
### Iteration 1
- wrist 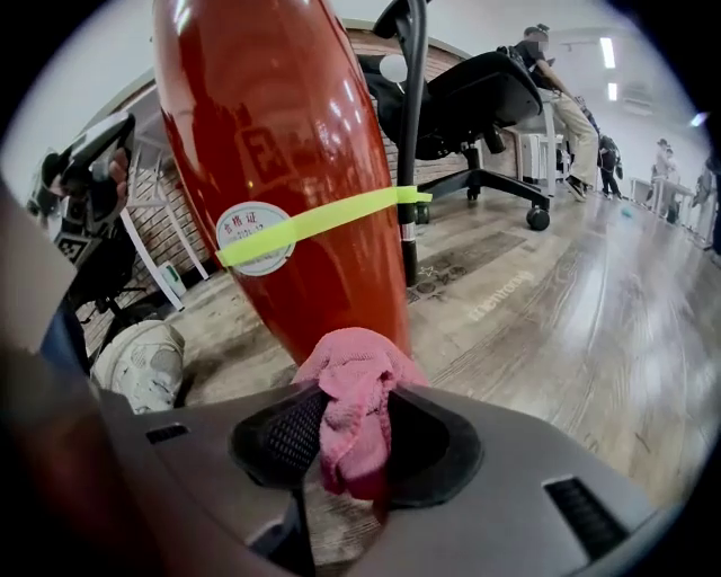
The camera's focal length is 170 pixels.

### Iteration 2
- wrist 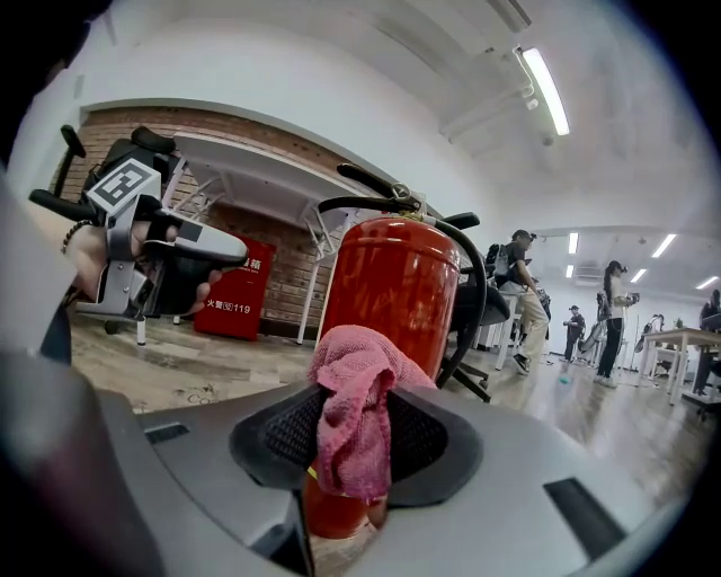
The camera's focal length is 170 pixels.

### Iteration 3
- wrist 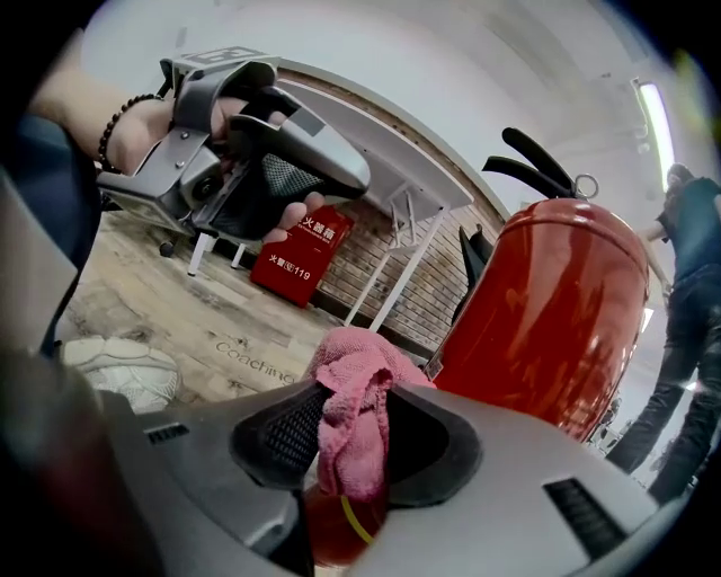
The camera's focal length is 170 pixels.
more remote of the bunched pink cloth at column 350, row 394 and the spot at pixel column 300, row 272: The spot at pixel column 300, row 272.
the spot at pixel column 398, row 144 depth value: 43.4 centimeters.
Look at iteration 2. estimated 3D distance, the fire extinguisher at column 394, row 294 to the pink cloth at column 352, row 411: 8.3 centimeters.
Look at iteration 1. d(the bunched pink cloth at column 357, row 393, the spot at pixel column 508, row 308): 21.6 centimeters.
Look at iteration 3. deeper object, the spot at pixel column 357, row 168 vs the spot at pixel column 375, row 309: The spot at pixel column 375, row 309.
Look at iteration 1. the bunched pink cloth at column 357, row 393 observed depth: 8.3 centimeters.
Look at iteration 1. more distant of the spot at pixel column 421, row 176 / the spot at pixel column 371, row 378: The spot at pixel column 421, row 176.
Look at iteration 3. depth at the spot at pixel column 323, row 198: 13.0 centimeters.
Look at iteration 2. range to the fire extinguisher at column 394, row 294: 12.5 centimeters.
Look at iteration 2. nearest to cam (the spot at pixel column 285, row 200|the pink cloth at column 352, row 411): The pink cloth at column 352, row 411.
